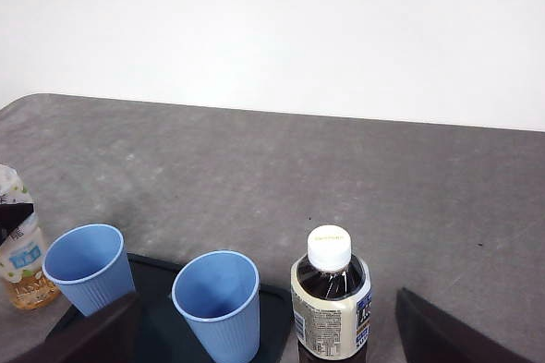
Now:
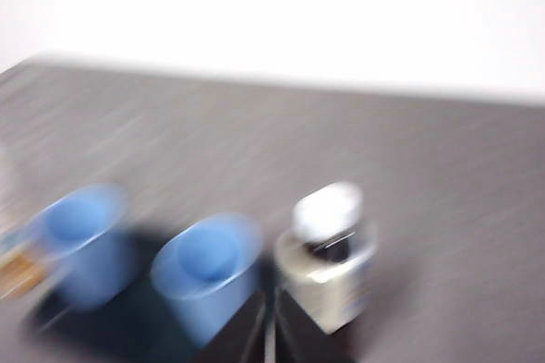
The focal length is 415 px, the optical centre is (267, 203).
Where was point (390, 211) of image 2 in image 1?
[391, 240]
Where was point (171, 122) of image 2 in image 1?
[174, 153]
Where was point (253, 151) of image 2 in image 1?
[255, 181]
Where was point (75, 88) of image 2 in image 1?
[79, 120]
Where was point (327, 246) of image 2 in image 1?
[338, 276]
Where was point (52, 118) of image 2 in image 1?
[56, 150]
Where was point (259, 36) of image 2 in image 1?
[259, 70]
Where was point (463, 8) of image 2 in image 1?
[455, 44]
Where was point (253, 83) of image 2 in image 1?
[254, 115]
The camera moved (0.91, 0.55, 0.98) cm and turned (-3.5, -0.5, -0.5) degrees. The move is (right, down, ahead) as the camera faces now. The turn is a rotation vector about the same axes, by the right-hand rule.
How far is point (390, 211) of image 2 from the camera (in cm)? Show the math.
Same point in image 1: (391, 240)
Lens distortion: small
Corrected for the turn = (391, 240) rotated by (3.5, 0.5, 0.5) degrees = (394, 216)
Disparity in y = 216 - 211 = 5 px, too small to triangulate
Depth by eye ~ 54.5 cm
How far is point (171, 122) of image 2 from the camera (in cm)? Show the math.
Same point in image 1: (174, 153)
Lens distortion: small
Corrected for the turn = (174, 153) rotated by (3.5, 0.5, 0.5) degrees = (178, 126)
Disparity in x = 178 - 171 = 7 px, too small to triangulate
Depth by eye ~ 73.3 cm
